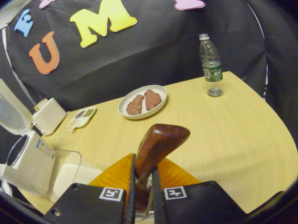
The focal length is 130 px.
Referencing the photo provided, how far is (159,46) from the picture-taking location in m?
0.521

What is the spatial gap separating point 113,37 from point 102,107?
422 mm

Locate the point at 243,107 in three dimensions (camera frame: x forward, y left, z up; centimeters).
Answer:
(27.6, -27.2, 0.9)

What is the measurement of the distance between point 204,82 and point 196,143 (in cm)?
30.4

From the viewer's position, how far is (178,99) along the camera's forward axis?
427 millimetres

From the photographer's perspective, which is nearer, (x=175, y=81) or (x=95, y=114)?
(x=95, y=114)

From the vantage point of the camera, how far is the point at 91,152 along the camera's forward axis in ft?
1.158

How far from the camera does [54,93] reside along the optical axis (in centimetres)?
71.1

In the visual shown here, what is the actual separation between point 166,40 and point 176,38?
0.052 metres

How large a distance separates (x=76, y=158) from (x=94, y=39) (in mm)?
649

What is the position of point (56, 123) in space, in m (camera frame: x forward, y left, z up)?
(0.592, 0.562, -0.090)

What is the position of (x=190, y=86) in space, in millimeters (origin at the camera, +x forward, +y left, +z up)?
(467, -168, 114)

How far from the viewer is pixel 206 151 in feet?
0.771

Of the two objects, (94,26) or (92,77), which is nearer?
(94,26)

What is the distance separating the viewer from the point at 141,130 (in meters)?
0.367

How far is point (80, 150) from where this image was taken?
1.236 ft

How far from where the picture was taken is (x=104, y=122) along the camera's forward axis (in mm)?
476

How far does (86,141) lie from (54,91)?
612mm

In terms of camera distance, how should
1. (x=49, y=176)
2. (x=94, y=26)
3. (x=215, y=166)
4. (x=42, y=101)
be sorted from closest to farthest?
(x=215, y=166)
(x=49, y=176)
(x=94, y=26)
(x=42, y=101)

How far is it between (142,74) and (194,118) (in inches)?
16.16

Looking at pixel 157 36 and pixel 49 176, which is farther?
pixel 157 36

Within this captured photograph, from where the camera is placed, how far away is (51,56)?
0.552m

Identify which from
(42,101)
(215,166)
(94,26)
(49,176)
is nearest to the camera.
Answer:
(215,166)
